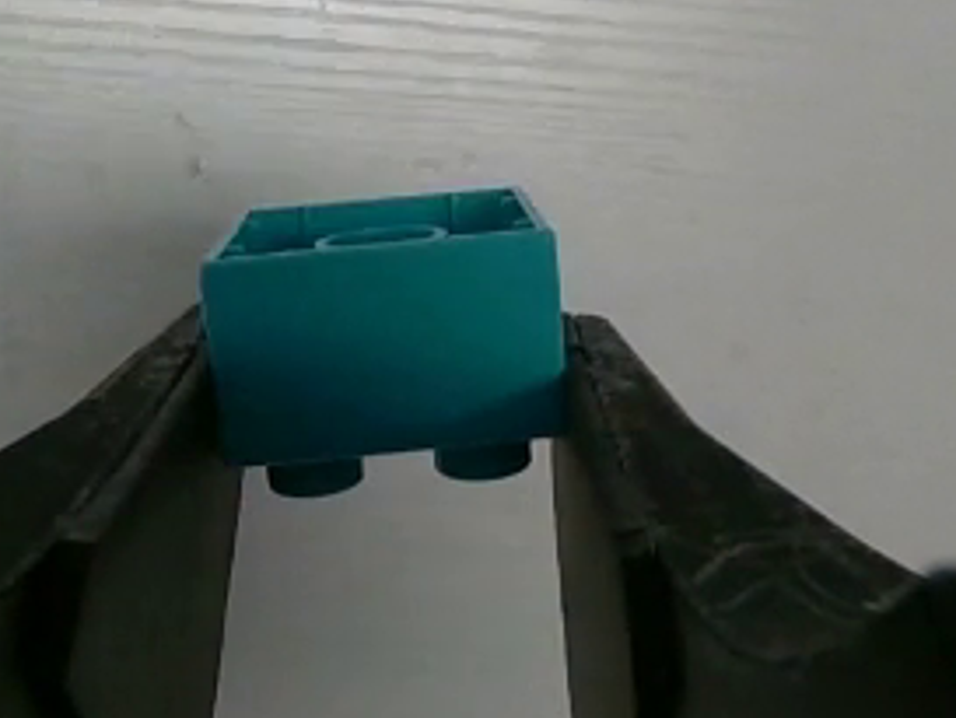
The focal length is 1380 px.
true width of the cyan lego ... 32 millimetres.
